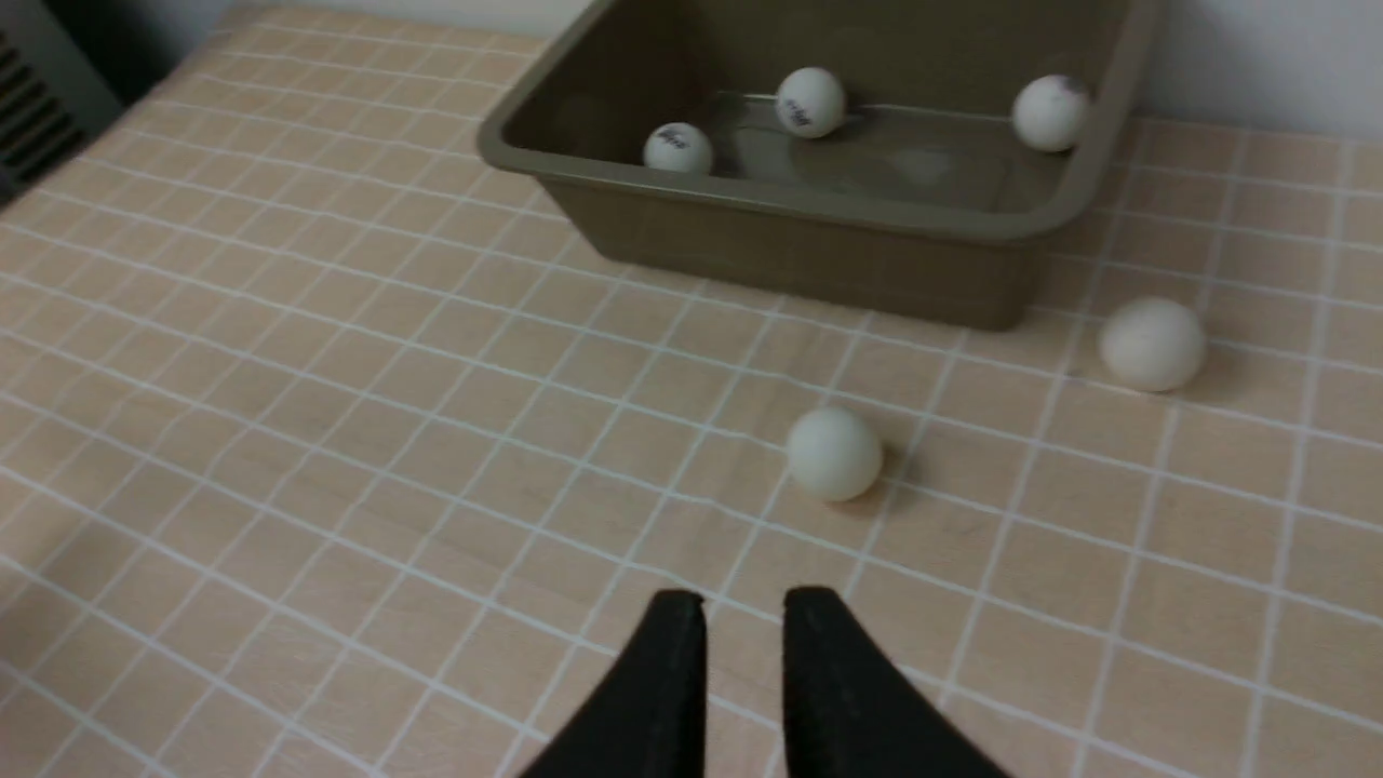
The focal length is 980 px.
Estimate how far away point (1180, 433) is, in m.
0.41
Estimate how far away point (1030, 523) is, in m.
0.41
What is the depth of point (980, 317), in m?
0.46
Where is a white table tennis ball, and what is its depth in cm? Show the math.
Position in the image: (808, 104)
Endpoints: (810, 67), (810, 137)
Apparent size = 137 - 67 = 70 px
Physical size ≈ 4.1 cm
Distance = focal length · physical size / apparent size = 980 · 4.1 / 70 = 57.4 cm
